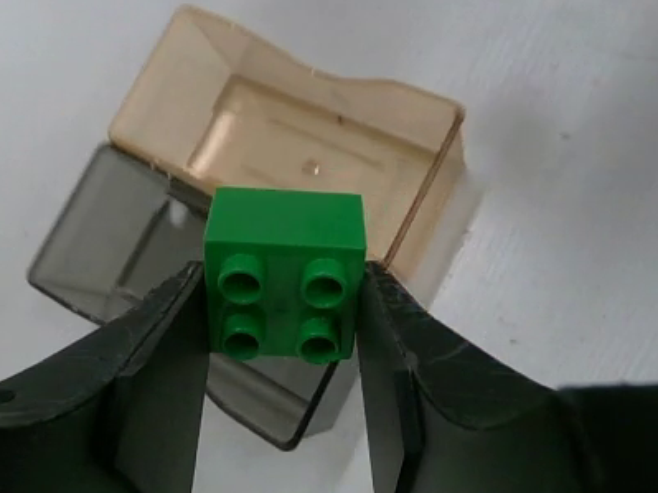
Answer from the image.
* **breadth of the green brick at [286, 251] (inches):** 1.2
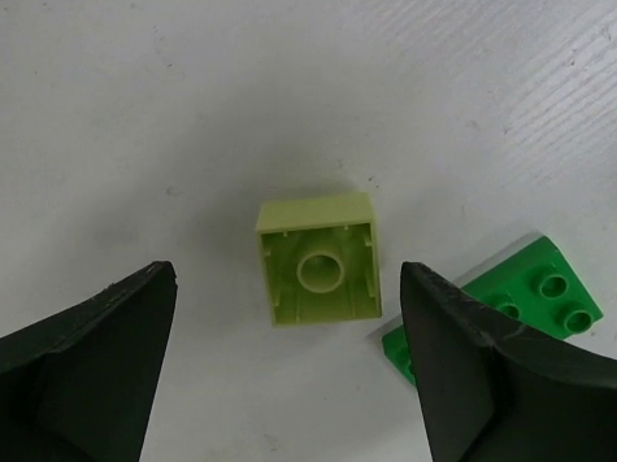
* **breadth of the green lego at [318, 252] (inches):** 1.2
